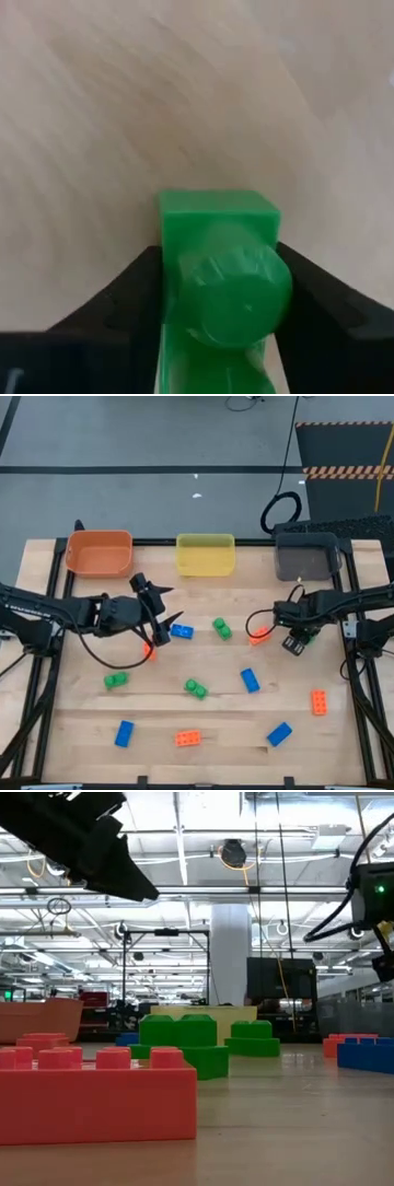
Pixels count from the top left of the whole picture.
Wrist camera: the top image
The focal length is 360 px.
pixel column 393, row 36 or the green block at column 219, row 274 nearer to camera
The green block at column 219, row 274.

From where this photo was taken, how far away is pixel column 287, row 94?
0.106 m.

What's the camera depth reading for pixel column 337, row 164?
0.115 m.

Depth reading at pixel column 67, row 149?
0.098 m.

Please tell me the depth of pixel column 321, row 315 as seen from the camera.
0.068 m.

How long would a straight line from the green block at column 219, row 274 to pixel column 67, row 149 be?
0.056 m.

